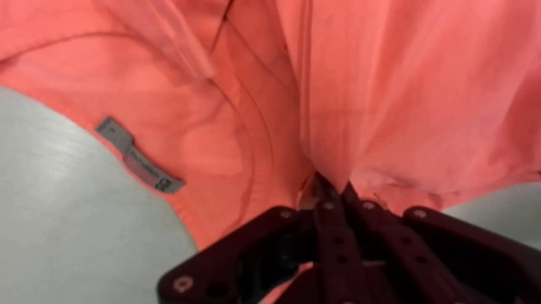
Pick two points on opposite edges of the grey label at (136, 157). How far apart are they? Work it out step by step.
Actual size ≈ 6.4 cm
Endpoints: (99, 124), (175, 192)
Apparent size = √((175 − 99)² + (192 − 124)²) = 102 px
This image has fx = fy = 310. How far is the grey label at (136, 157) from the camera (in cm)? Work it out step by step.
Depth = focal length × actual size ÷ apparent size = 310 × 6.4 ÷ 102 = 19.5 cm
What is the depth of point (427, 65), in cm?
16.6
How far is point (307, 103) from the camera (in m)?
0.15
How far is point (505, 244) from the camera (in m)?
0.10
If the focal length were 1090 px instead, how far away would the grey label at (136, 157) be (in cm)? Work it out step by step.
Depth = focal length × actual size ÷ apparent size = 1090 × 6.4 ÷ 102 = 68.4 cm
